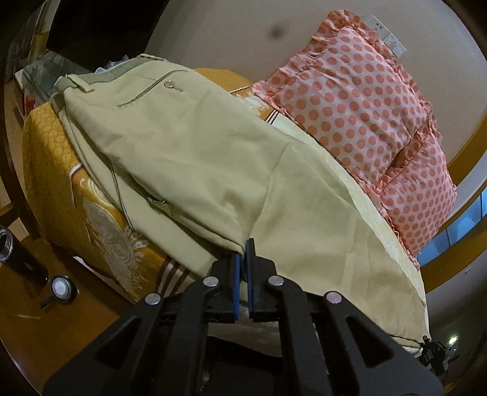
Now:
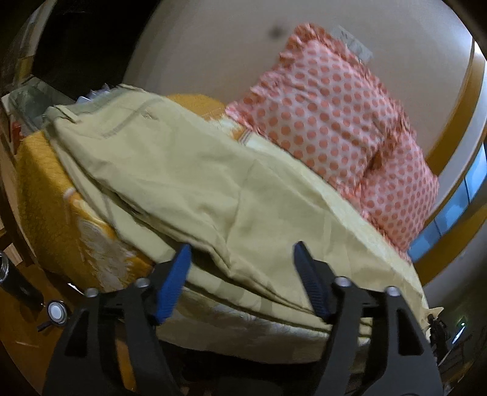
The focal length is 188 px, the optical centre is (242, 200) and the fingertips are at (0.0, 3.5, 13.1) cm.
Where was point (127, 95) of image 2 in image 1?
[148, 64]
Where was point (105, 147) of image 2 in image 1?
[119, 119]
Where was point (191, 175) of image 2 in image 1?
[218, 156]
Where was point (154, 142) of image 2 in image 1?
[176, 115]
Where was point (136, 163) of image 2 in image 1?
[154, 138]
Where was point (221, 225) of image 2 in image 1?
[246, 218]
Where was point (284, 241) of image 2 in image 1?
[310, 236]
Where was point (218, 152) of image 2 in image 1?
[248, 131]
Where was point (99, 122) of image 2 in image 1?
[115, 91]
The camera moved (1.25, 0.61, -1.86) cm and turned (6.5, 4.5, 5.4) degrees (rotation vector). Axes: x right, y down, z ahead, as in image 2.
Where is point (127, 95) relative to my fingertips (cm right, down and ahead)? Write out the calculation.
Match in image 1: (148, 64)
Lens distortion: too large to triangulate
Estimated depth ≈ 20.7 cm
Right of the camera ≈ -17.0 cm
Down from the camera ≈ -15.5 cm
Offset = (right, down, depth) - fingertips = (-17.0, -15.5, 20.7) - (0.0, 3.5, 13.1) = (-17.0, -19.0, 7.6) cm
Between the fingers? no
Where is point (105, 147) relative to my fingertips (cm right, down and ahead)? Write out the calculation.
Match in image 1: (119, 119)
Lens distortion: too large to triangulate
Estimated depth ≈ 13.3 cm
Right of the camera ≈ -12.5 cm
Down from the camera ≈ -4.8 cm
Offset = (right, down, depth) - fingertips = (-12.5, -4.8, 13.3) - (0.0, 3.5, 13.1) = (-12.5, -8.3, 0.2) cm
Between the fingers? no
